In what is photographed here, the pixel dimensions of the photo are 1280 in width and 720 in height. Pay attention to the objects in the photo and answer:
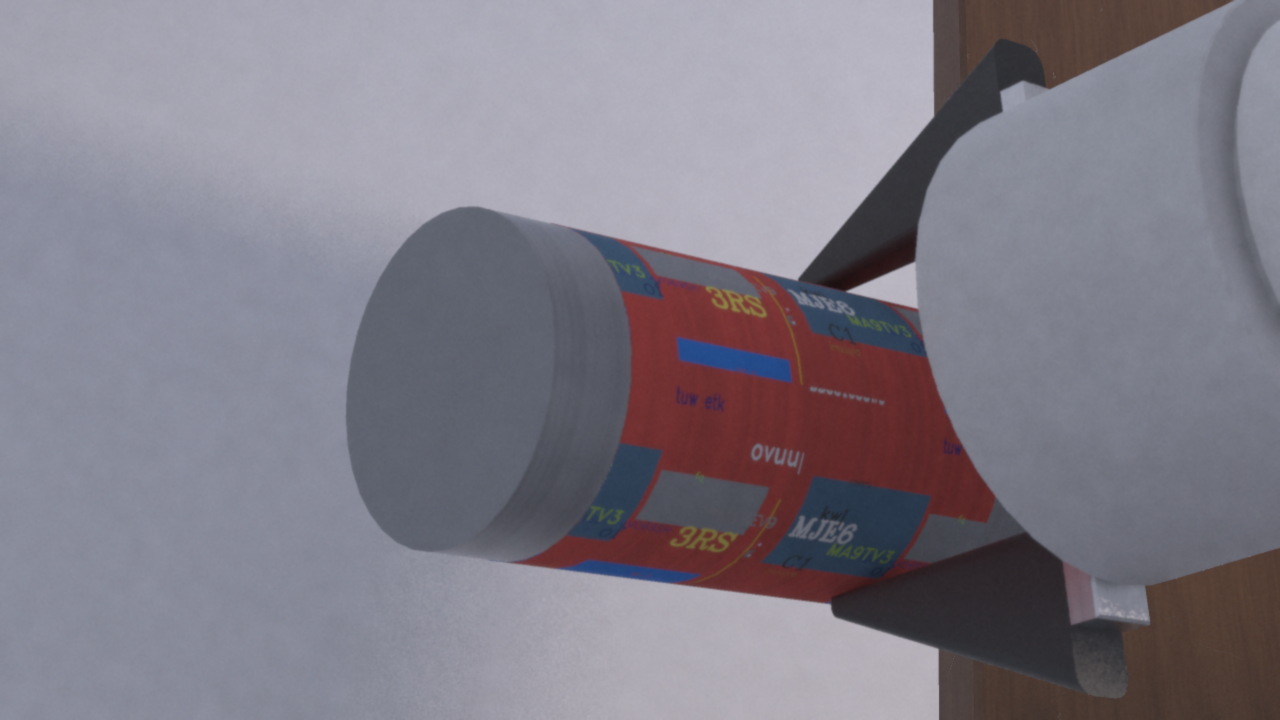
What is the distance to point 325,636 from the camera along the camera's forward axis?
60.62 inches

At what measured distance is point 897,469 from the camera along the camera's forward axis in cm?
44.4

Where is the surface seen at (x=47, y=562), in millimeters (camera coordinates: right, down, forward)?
(-336, 115, 1516)

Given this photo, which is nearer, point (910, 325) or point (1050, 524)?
point (1050, 524)

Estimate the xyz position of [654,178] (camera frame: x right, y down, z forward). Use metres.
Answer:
(0.011, -0.133, 1.961)

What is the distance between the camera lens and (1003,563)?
42.7cm

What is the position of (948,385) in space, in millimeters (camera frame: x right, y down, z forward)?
(46, 4, 398)

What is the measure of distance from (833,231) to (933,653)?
41.0 cm

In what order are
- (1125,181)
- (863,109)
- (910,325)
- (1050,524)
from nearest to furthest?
(1125,181)
(1050,524)
(910,325)
(863,109)

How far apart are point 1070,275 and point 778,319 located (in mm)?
66

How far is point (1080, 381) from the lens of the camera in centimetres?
38.2

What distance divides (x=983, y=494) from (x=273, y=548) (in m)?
1.156

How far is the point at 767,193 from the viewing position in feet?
6.532

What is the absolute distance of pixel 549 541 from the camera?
16.29 inches

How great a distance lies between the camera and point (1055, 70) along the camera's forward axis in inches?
39.11

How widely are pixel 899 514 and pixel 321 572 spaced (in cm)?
115.6

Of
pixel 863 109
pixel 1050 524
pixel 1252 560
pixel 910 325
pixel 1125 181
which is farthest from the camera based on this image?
pixel 863 109

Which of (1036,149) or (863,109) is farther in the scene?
(863,109)

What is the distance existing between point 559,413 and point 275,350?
1.322 metres

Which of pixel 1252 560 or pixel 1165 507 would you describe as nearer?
pixel 1165 507

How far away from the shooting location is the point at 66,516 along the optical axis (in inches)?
60.86

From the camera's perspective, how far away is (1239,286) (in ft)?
1.193

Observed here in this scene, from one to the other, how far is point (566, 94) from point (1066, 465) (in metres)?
1.632
